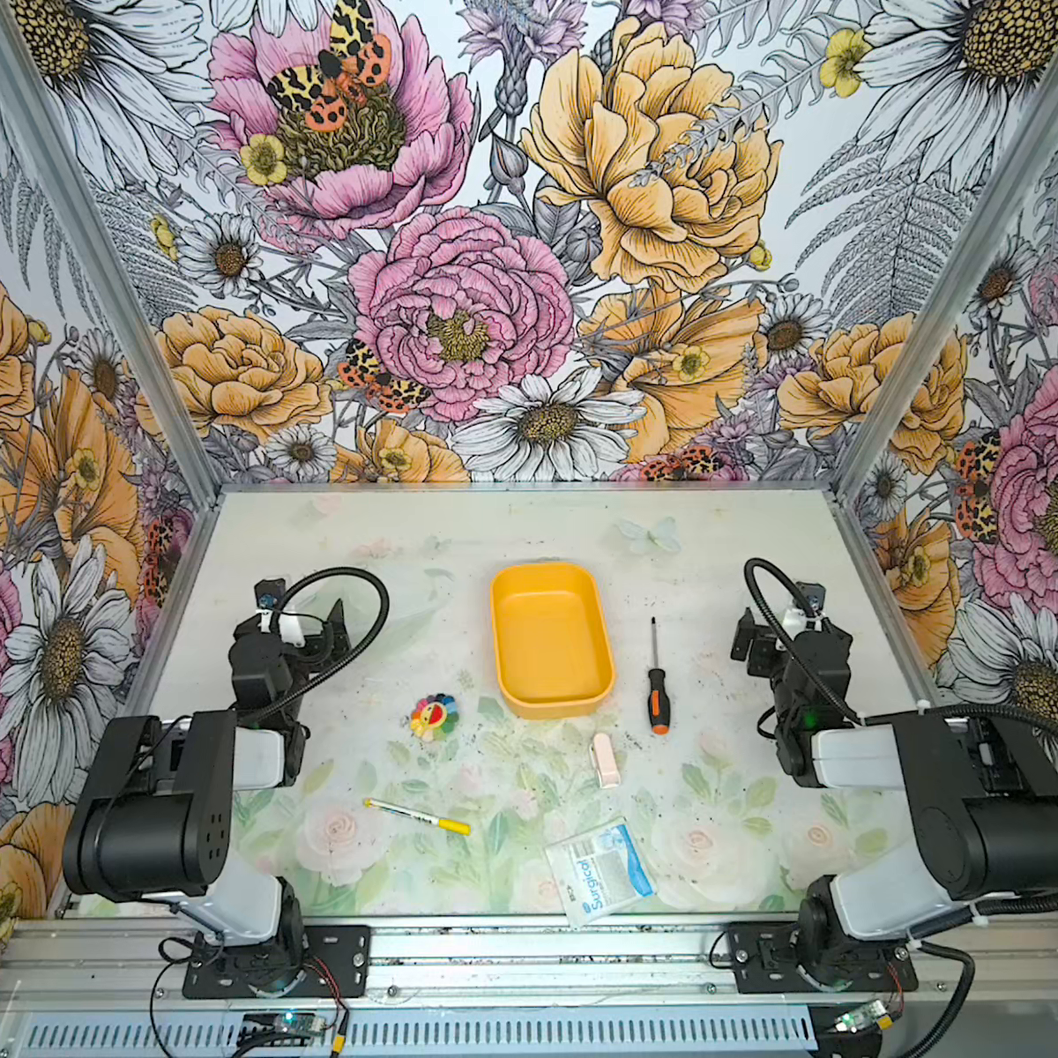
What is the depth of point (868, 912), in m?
0.615
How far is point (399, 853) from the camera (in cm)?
83.1
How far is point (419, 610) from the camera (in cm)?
108.1
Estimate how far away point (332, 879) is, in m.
0.813
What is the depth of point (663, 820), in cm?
86.0
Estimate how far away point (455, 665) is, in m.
0.999
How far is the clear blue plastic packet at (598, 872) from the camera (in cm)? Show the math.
Edge pixels: (555, 887), (640, 856)
Physical span ≈ 11.0 cm
Span in the image = √((640 − 555)² + (887 − 856)²) = 90 px
Focal length ≈ 670 px
Depth = focal length × physical span ÷ span in the image = 670 × 11.0 ÷ 90 = 81.9 cm
